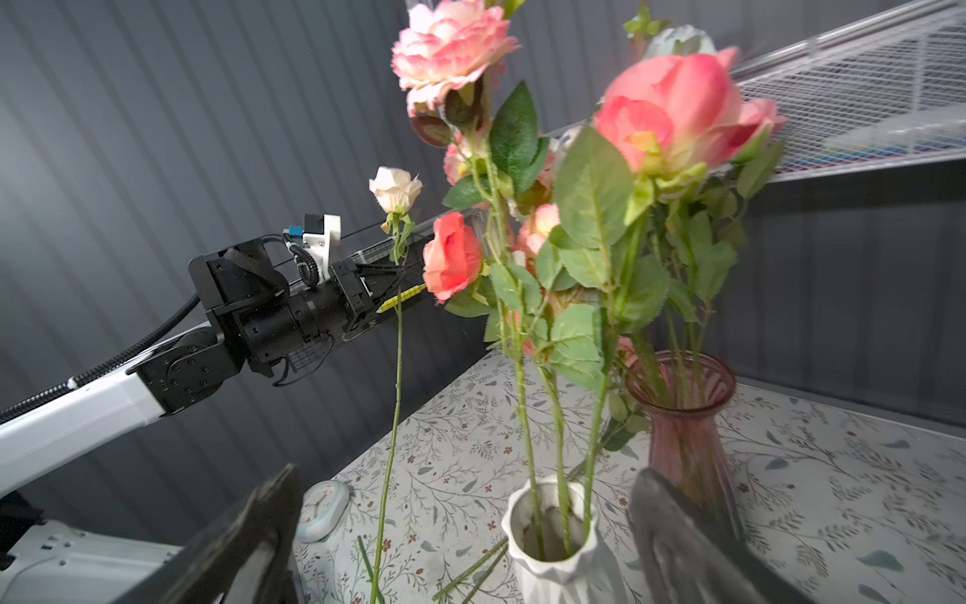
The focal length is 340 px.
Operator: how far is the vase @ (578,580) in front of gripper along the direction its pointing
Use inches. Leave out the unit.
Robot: 2.3
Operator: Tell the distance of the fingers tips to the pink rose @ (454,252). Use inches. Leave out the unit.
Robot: 8.7
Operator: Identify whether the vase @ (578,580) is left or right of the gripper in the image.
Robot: right
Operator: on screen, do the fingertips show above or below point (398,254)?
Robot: below
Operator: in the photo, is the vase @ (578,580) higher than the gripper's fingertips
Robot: no
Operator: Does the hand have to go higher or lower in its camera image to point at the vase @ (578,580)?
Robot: down
